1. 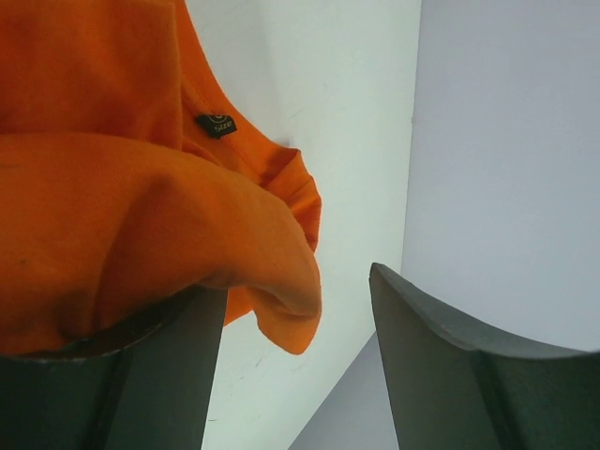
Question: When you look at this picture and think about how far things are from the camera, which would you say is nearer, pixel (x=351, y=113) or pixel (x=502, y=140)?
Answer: pixel (x=351, y=113)

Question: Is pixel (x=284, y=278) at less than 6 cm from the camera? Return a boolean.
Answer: false

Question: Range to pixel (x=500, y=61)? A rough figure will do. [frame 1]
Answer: 31 cm

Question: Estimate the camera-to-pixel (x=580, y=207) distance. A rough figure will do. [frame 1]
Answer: 35 cm

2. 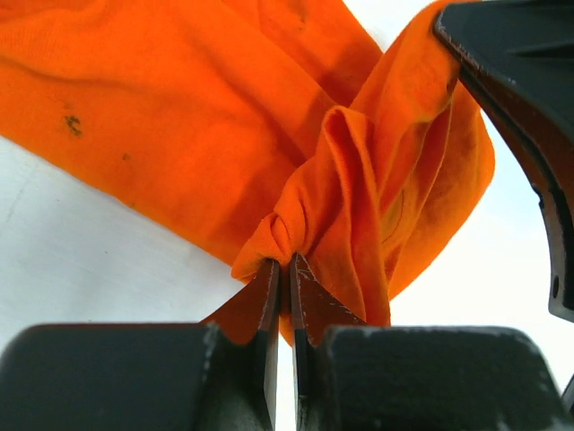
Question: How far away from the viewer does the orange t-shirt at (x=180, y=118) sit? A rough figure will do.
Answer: 18 cm

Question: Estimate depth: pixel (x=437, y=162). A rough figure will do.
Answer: 17 cm

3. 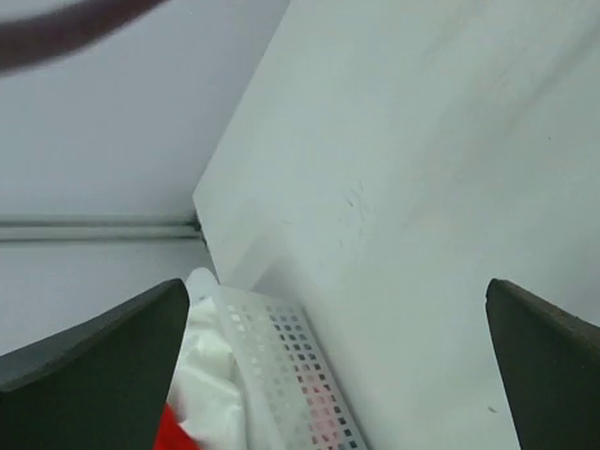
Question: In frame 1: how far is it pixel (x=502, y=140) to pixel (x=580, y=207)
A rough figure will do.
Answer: 10 cm

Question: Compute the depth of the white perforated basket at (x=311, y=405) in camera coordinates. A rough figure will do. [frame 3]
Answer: 42 cm

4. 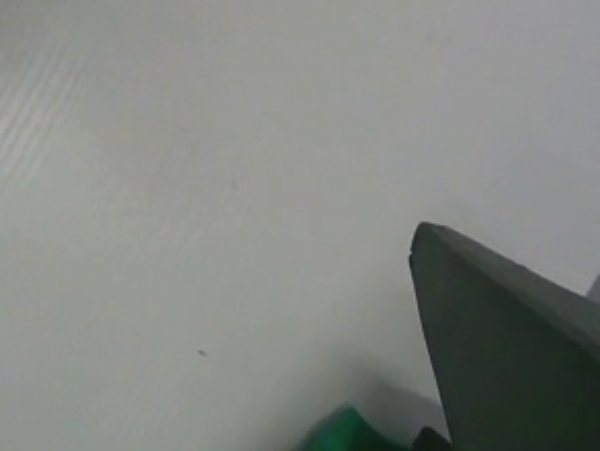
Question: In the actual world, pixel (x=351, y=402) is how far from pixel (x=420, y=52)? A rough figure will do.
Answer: 19 cm

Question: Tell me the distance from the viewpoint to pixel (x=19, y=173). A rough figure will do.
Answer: 31 cm

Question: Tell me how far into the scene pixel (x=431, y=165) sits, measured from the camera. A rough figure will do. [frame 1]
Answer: 44 cm

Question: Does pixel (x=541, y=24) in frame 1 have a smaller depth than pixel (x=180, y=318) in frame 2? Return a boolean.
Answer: false

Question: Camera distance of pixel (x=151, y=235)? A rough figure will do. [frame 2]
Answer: 19 cm

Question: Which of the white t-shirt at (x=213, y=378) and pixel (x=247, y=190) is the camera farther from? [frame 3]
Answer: pixel (x=247, y=190)

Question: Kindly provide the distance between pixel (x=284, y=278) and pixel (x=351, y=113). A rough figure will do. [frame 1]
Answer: 21 cm

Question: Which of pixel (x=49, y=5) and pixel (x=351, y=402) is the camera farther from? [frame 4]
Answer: pixel (x=351, y=402)

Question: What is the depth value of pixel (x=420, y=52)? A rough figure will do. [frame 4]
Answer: 40 cm

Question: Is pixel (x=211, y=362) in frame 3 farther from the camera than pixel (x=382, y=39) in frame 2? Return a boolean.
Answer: true

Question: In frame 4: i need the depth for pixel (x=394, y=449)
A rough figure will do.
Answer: 45 cm

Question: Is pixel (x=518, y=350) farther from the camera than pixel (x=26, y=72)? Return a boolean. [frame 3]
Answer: false

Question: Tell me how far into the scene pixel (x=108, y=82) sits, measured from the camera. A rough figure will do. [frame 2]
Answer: 16 cm

